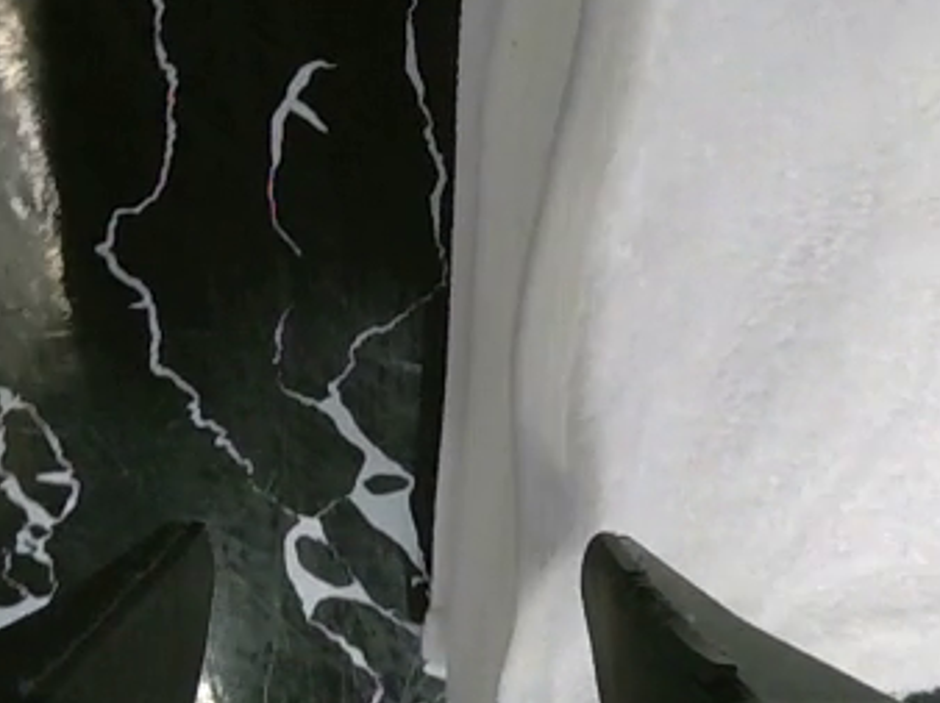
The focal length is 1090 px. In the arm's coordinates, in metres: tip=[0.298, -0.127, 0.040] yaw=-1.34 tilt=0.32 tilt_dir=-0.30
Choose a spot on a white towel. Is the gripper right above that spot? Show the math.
White towel: pixel (880, 304)
Going straight down, the gripper lands at: (367, 433)
Error right in the picture ≈ 0.073 m
Error up in the picture ≈ 0.026 m
Picture right, in the arm's axes = (cos(yaw), sin(yaw)) = (cos(-1.34), sin(-1.34)) = (0.229, -0.973)
Picture up, in the arm's axes = (-sin(yaw), cos(yaw)) = (0.973, 0.229)
Move = error right * picture right + error up * picture up = 0.073 * (0.229, -0.973) + 0.026 * (0.973, 0.229) = (0.042, -0.065) m
Target = tip + move = (0.298, -0.127) + (0.042, -0.065) = (0.340, -0.192) m
Distance to move = sqrt(0.042^2 + (-0.065)^2) = 0.077 m
Lined up (within 0.02 m)? 0.077 >= 0.02, so no
